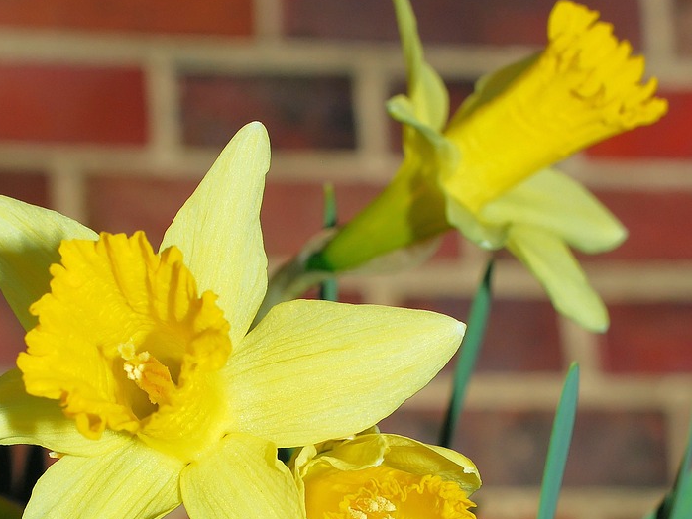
Let me know the depth of the daffodil flower @ (x=174, y=386).
Options: 48.9cm | 28.3cm | 84.5cm
28.3cm
I'm curious how wide the yellow petal @ (x=332, y=366) is.
Options: 0.9cm | 2.5cm | 1.5cm
2.5cm
Give me the range from the camera to the flower center @ (x=129, y=343).
Options: 15.8cm | 30.1cm
30.1cm
How wide is the flower center @ (x=129, y=343) from the gripper's point of view?
Options: 3.6cm | 2.1cm | 6.2cm | 1.2cm
3.6cm
What is the real-world size of the yellow petal @ (x=332, y=366) at its longest?
Options: 2.7cm | 4.5cm | 7.3cm | 12.0cm
4.5cm
the depth at the yellow petal @ (x=332, y=366)?
Options: 27.1cm | 56.8cm
27.1cm
